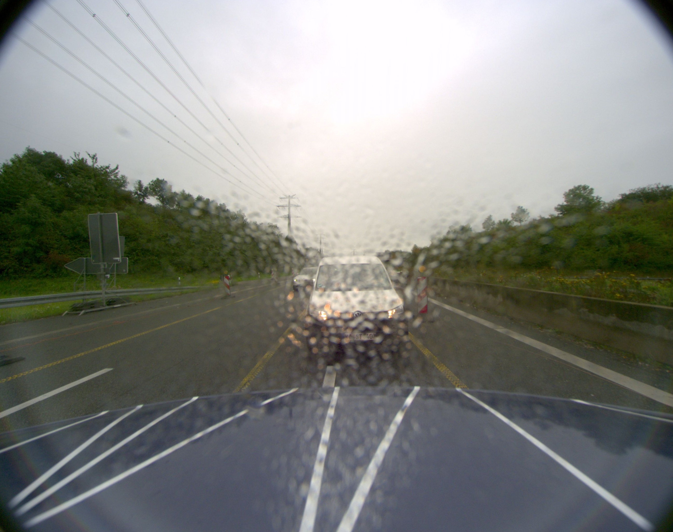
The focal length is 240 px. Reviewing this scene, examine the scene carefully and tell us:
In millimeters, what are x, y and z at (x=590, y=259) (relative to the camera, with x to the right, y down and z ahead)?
(40951, -1531, 38239)

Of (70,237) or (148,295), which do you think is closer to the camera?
(148,295)

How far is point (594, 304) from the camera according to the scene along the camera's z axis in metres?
4.79

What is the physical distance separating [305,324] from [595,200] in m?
77.3

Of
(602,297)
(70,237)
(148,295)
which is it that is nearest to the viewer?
(602,297)

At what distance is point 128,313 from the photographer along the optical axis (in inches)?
371

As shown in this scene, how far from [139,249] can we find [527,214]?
86.6 m

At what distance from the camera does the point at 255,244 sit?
55470mm

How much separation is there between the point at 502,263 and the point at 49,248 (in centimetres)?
6835

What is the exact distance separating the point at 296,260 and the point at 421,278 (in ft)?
207

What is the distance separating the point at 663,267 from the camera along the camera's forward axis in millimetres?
34220

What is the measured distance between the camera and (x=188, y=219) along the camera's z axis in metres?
41.1

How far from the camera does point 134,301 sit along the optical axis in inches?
471

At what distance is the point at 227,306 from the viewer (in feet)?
35.0

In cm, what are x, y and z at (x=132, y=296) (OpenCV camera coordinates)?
(-1065, 141, 1225)

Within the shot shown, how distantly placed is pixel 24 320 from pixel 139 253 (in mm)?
21305

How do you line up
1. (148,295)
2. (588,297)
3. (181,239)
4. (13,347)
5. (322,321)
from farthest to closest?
1. (181,239)
2. (148,295)
3. (13,347)
4. (588,297)
5. (322,321)

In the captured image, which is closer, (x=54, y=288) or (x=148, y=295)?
(x=148, y=295)

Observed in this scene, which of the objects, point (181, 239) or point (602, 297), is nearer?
point (602, 297)

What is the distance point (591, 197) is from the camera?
2086 inches

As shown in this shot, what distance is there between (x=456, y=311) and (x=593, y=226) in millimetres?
52545

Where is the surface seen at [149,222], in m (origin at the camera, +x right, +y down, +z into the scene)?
(-22.44, -5.50, 28.14)

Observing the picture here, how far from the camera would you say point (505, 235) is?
57.9m
